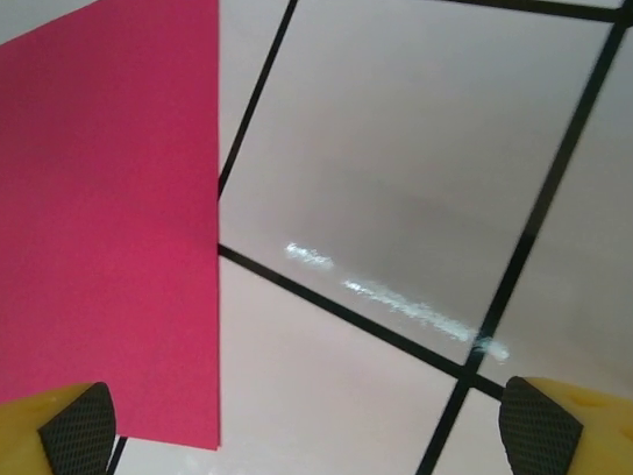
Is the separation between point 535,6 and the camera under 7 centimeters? No
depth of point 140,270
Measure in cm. 17.6 centimeters
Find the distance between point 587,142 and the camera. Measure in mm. 118 millimeters
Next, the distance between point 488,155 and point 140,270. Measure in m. 0.131 meters
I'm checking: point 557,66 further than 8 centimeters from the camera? Yes
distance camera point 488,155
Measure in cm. 12.8 centimeters
